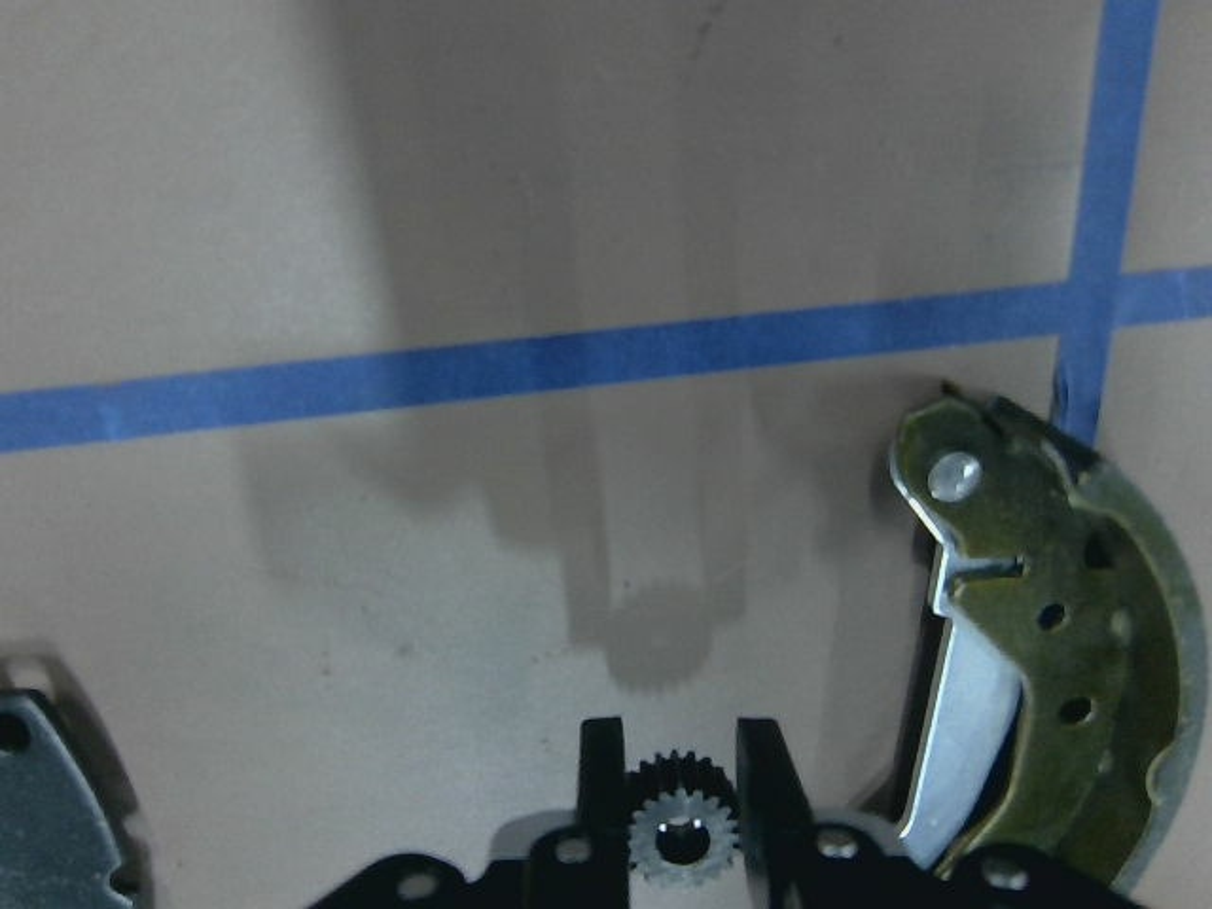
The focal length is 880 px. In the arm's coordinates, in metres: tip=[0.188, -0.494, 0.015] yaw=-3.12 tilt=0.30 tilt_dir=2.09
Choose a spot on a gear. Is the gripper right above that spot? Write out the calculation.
Gear: pixel (684, 837)
Going straight down, the gripper lands at: (679, 772)
Offset right in the image ≈ -0.002 m
Offset up in the image ≈ -0.002 m
Image right, in the arm's axes = (cos(yaw), sin(yaw)) = (cos(-3.12), sin(-3.12)) = (-1.000, -0.022)
Image up, in the arm's axes = (-sin(yaw), cos(yaw)) = (0.022, -1.000)
Move = offset right × image right + offset up × image up = -0.002 × (-1.000, -0.022) + (-0.002) × (0.022, -1.000) = (0.002, 0.002) m
Goal = tip + move = (0.188, -0.494) + (0.002, 0.002) = (0.190, -0.492) m
Length of the move = √(0.002² + 0.002²) = 0.003 m
Lined up (within 0.02 m)? 0.003 < 0.02, so yes
